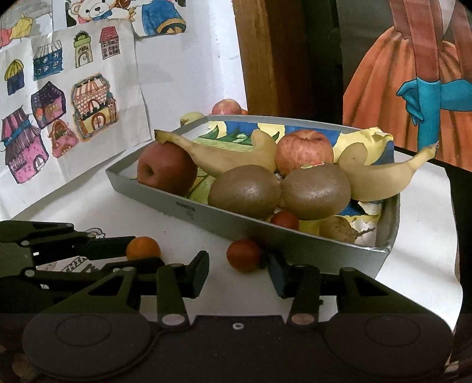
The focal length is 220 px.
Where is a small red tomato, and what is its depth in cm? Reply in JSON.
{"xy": [243, 253], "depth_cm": 15.8}
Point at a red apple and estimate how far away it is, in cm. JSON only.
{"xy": [305, 146], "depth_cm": 21.5}
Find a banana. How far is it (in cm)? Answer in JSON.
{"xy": [372, 182], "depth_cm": 15.9}
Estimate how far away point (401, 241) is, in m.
0.158
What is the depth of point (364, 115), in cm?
52.0
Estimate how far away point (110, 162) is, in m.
0.348
